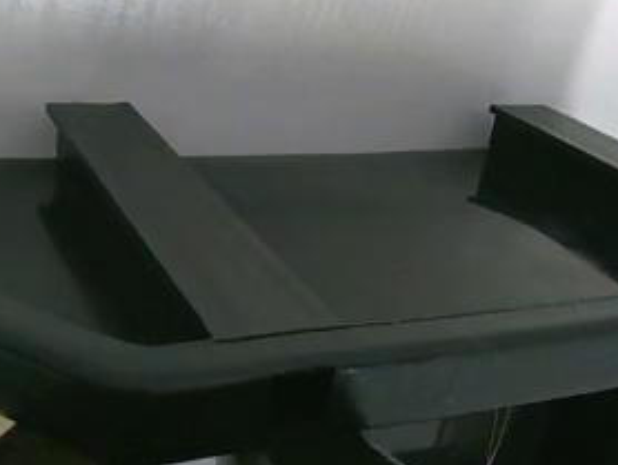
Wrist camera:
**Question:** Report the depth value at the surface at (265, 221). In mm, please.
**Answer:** 127 millimeters.

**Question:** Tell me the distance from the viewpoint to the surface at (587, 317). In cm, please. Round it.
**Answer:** 10 centimeters.

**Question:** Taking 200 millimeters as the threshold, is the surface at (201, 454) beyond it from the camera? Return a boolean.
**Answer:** False

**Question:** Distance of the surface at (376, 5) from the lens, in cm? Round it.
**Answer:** 16 centimeters.

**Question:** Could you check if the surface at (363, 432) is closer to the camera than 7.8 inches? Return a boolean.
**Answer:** True

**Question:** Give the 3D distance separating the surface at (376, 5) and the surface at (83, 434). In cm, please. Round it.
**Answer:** 11 centimeters.

